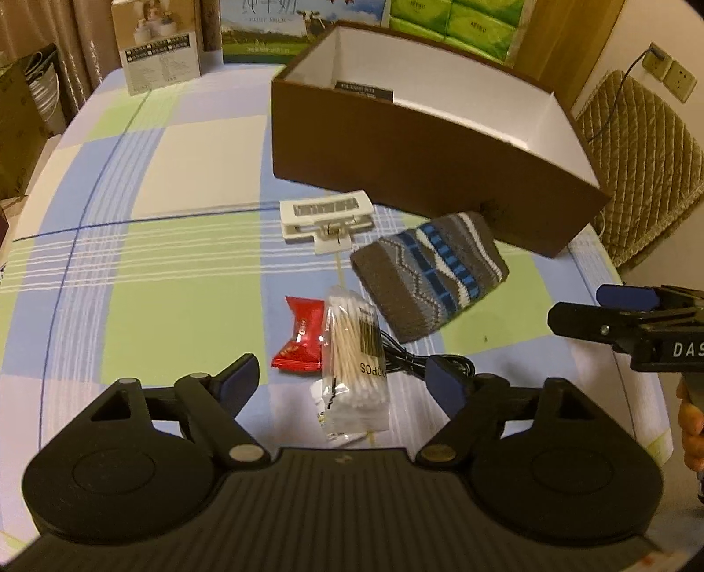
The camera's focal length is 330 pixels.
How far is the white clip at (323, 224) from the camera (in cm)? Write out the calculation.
Real size ~ 8.5 cm
Edge pixels: (281, 230), (371, 218)
Size in pixels = sqrt((371 - 281)**2 + (230 - 218)**2) = 91 px
Depth = focal length * real size / size in pixels = 330 * 8.5 / 91 = 30.8 cm
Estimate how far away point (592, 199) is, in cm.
24.7
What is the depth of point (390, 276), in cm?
26.9
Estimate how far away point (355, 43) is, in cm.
38.8
